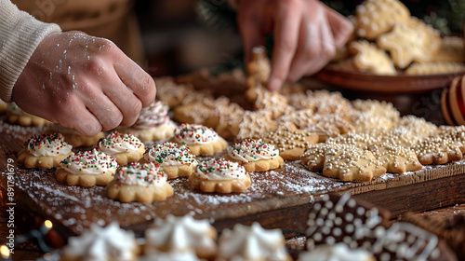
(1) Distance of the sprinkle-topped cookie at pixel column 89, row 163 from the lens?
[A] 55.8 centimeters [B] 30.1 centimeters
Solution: A
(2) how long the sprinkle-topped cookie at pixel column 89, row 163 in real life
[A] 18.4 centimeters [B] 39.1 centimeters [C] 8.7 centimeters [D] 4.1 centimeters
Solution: D
